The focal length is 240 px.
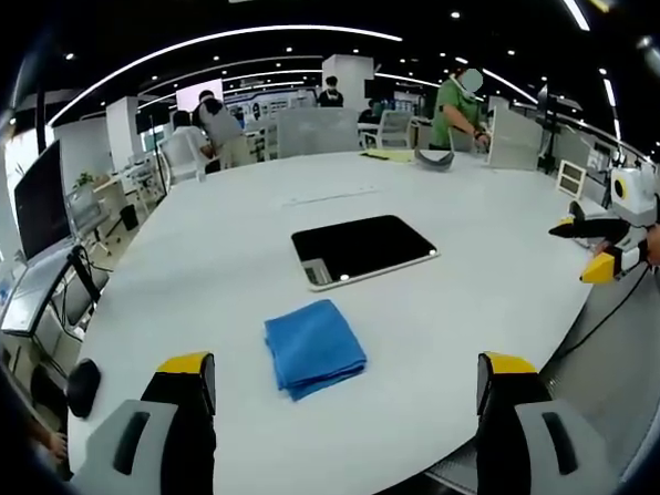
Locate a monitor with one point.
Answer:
(42, 199)

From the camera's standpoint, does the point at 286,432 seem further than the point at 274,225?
No

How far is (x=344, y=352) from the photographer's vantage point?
0.225 metres

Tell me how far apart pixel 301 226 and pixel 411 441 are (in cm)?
42.2

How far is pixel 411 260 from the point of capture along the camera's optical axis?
365 millimetres

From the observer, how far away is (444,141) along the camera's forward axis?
148.2cm

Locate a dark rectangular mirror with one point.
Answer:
(362,248)

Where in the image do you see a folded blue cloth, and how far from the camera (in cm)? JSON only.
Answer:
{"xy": [315, 348], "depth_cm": 22.9}

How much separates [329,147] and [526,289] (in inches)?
45.79

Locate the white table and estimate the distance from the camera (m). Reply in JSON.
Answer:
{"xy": [470, 316], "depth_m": 0.263}

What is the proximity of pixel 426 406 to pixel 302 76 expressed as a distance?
271.95 inches

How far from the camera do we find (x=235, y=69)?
4.613 meters

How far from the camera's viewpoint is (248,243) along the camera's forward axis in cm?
44.6

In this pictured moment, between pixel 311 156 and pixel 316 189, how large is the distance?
511 millimetres

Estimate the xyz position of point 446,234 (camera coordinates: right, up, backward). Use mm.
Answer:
(238, 28, -437)

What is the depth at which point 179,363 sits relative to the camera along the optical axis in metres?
0.078

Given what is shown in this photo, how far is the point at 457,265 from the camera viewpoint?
0.353 meters

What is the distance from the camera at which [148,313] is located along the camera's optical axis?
0.290 metres

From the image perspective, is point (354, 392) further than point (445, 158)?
No

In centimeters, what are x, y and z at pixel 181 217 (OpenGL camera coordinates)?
(-44.6, 9.2, -59.5)

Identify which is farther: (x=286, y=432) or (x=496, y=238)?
(x=496, y=238)
